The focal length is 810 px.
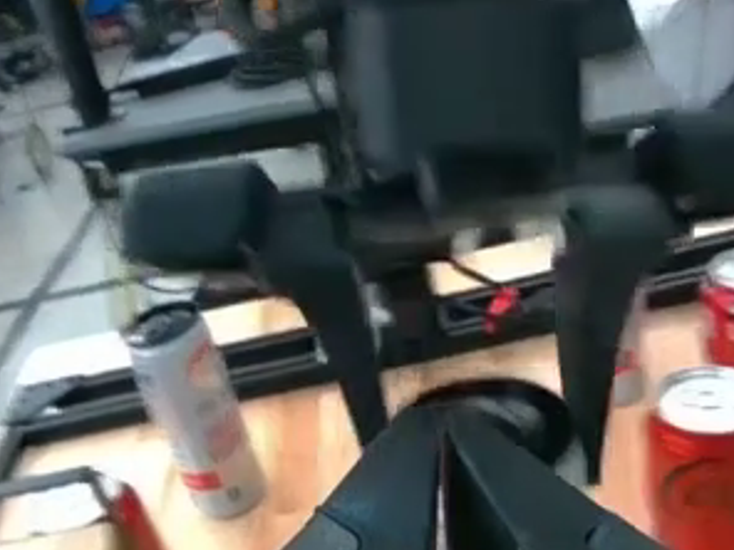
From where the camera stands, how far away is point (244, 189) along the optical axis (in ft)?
0.726

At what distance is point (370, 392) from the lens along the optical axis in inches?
9.08

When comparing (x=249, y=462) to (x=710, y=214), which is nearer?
(x=710, y=214)

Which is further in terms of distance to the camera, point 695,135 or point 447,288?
point 447,288

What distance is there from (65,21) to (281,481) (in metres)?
0.701

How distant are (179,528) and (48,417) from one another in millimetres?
209

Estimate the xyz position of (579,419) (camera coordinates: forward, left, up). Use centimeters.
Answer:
(23.0, -6.1, -4.2)

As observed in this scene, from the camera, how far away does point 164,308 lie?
552mm

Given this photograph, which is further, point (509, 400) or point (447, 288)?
point (447, 288)

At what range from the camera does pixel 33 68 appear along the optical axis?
5.223 meters

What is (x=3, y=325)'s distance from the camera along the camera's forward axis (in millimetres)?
2877

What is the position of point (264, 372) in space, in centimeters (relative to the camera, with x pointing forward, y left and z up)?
(71.1, 9.1, -8.7)

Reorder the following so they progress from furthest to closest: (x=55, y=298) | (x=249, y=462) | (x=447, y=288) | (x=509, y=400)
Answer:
(x=55, y=298) > (x=447, y=288) > (x=249, y=462) > (x=509, y=400)

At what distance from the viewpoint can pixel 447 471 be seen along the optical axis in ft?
0.297

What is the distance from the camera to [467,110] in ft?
0.564

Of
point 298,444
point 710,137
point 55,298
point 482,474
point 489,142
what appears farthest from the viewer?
point 55,298

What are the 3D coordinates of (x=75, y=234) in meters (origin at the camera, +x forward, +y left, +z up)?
(3.533, 1.282, 0.178)

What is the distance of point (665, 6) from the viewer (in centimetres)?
299.4

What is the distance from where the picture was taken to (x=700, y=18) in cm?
303.9

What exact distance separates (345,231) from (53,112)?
16.397 ft

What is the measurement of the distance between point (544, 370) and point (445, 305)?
12.1cm

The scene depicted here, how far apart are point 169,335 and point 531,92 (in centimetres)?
39.6

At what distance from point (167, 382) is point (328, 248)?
0.333 meters
